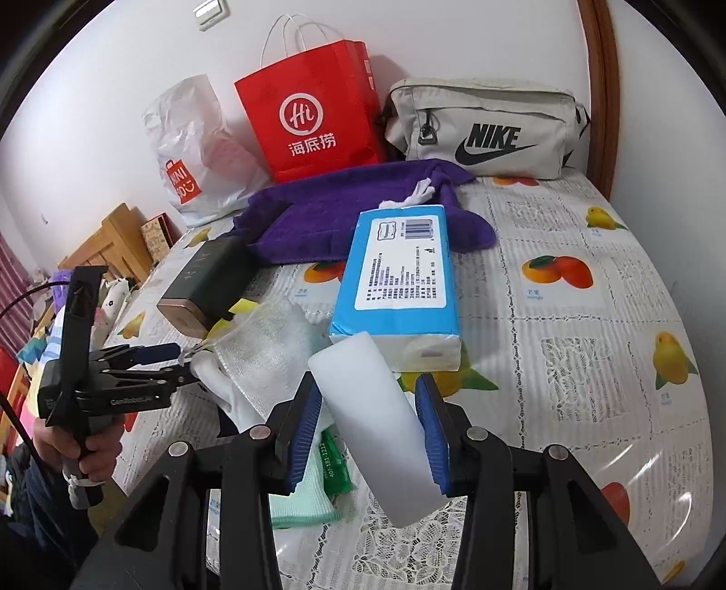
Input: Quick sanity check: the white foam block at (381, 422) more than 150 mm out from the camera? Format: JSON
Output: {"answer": false}
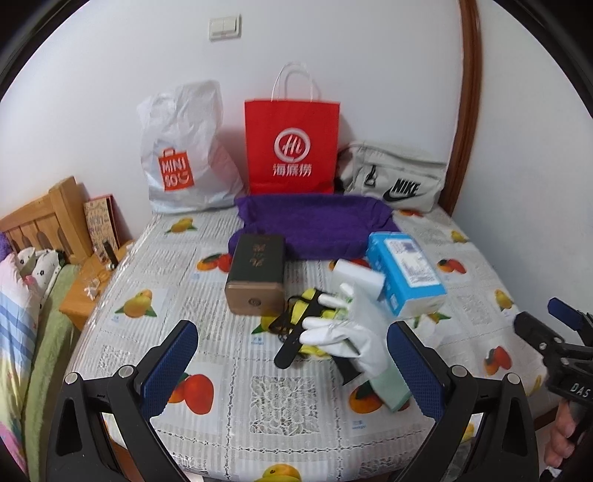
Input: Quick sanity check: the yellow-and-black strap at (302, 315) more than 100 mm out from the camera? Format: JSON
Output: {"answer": true}
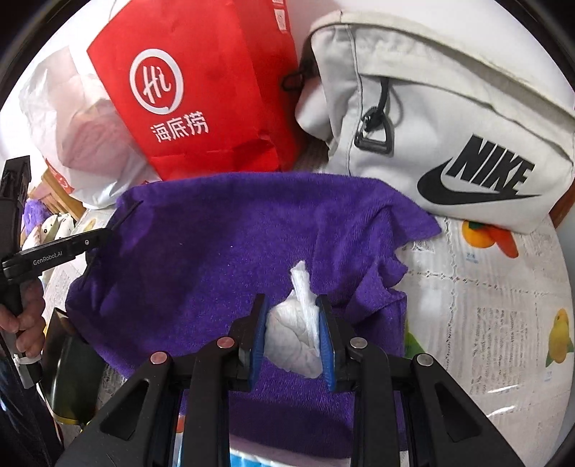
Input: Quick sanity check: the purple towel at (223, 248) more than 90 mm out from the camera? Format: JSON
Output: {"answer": true}
